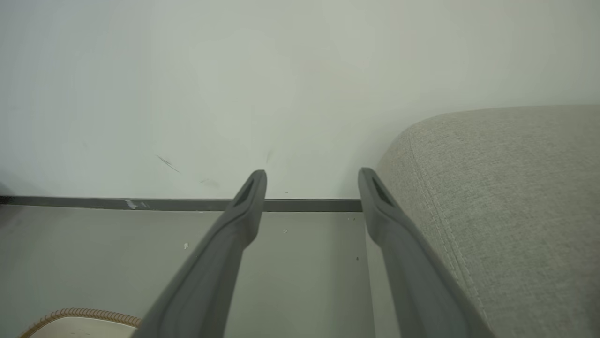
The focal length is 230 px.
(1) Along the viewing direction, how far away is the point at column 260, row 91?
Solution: roughly 0.396m
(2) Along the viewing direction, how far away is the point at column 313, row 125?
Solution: roughly 0.430m
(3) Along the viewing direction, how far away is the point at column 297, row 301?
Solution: roughly 0.442m
